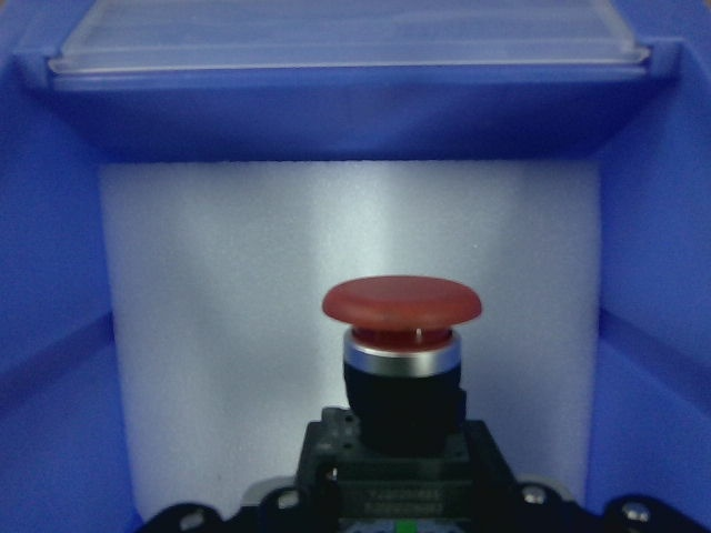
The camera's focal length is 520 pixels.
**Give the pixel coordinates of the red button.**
<402, 334>

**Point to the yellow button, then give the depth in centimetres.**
not in view

